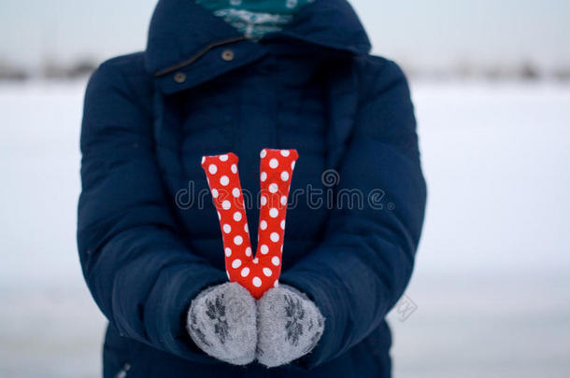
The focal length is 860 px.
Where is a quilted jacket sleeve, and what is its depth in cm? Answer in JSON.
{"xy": [367, 229], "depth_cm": 118.2}
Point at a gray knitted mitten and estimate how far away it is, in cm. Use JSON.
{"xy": [224, 323], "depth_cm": 95.0}
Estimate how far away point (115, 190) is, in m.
1.207
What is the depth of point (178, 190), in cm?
125.1
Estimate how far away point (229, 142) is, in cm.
126.5
